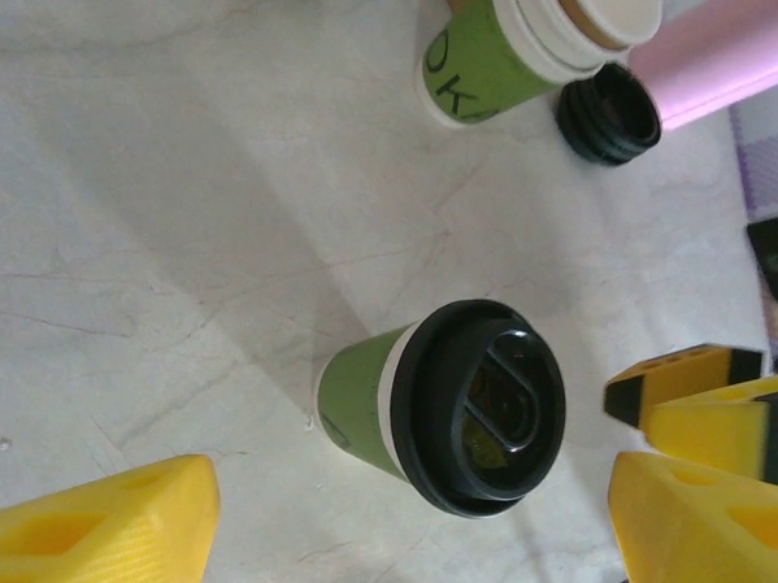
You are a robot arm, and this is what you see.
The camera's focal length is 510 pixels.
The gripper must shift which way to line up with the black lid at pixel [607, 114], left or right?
right
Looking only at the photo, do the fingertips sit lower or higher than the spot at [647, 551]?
higher
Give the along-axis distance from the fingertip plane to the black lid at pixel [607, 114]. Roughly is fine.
about 15in
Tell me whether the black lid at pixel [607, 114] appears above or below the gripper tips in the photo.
above
